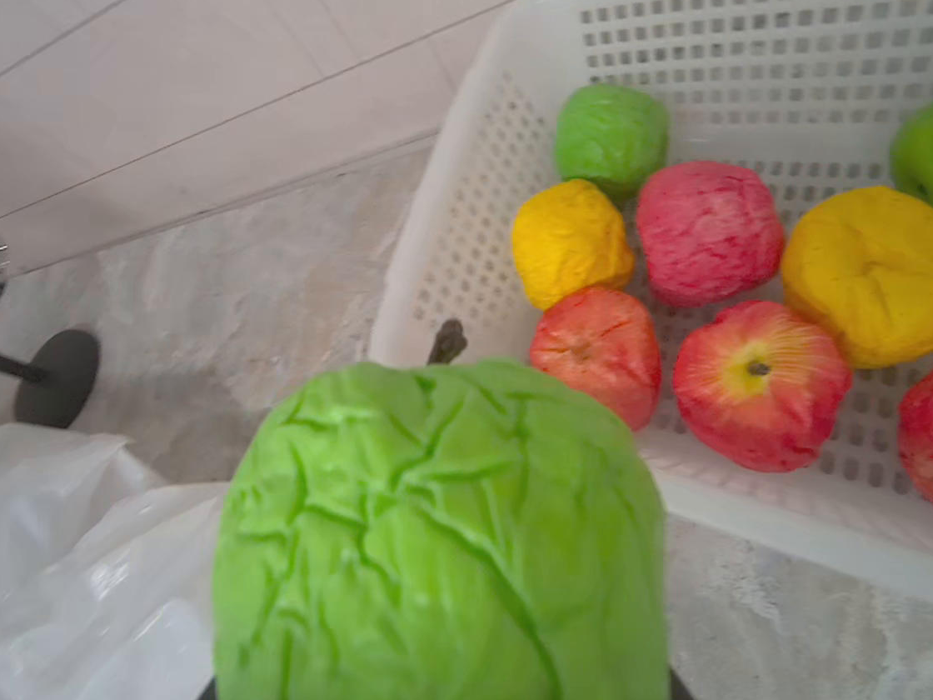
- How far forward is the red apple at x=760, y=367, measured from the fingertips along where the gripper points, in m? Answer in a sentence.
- The approach-axis offset between the TCP and the red apple at x=760, y=367 is 0.145 m.
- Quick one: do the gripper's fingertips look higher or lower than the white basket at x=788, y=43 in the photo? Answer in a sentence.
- The gripper's fingertips are lower in the photo.
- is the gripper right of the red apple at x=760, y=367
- no
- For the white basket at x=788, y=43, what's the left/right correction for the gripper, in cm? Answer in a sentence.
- The left-right offset of the white basket at x=788, y=43 with respect to the end effector is 18.8 cm to the right.
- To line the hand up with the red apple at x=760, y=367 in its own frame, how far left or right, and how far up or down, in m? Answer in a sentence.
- To center the red apple at x=760, y=367 on the tool axis, the gripper moves 0.136 m to the right and 0.050 m down.
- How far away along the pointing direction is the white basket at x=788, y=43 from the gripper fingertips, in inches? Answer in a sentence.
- The forward offset of the white basket at x=788, y=43 from the gripper's fingertips along the tool axis is 10.9 in.
